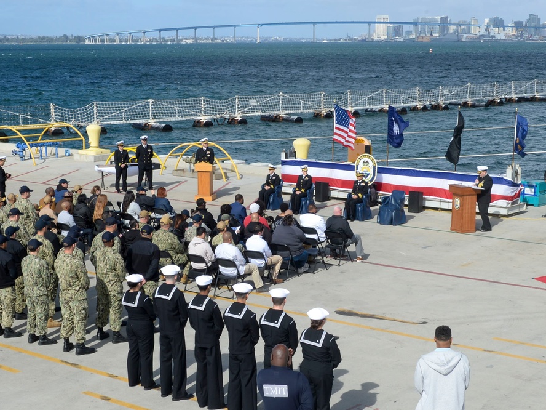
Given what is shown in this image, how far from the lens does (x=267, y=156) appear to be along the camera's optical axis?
4538cm

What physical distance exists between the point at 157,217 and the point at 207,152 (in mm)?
5640

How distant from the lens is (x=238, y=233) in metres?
15.3

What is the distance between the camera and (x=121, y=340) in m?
11.7

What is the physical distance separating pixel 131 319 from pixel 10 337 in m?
3.06

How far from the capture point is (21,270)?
1186cm

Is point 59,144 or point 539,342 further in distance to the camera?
point 59,144

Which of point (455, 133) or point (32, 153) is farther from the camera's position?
point (32, 153)

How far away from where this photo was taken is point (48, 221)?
48.8 feet

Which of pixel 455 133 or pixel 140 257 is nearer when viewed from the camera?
pixel 140 257

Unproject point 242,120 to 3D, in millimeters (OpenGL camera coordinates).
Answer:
(-2379, 6564, -60941)

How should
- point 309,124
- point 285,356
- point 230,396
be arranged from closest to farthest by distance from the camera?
point 285,356
point 230,396
point 309,124

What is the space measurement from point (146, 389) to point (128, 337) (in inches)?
28.9

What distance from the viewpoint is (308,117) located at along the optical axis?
65717mm

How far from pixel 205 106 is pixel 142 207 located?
2034 inches

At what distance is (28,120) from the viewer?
61717mm

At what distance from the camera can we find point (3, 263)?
11.6 meters

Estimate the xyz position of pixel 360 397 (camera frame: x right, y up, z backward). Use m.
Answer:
(1.07, -2.38, -9.59)

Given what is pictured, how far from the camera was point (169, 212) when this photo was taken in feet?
58.5

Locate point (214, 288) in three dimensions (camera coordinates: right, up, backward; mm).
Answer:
(-1072, -1522, -14241)

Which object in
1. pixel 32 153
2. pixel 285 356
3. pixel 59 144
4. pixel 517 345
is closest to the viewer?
pixel 285 356

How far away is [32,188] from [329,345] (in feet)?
59.6

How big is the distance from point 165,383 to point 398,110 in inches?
2385
